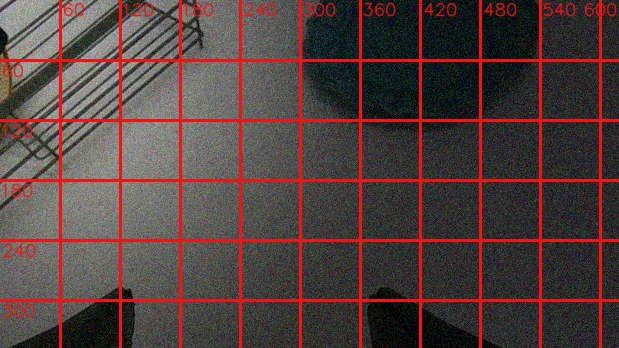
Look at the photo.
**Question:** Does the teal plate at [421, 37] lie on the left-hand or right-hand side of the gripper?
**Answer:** Right

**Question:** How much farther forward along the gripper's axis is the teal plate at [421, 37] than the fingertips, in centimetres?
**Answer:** 34cm

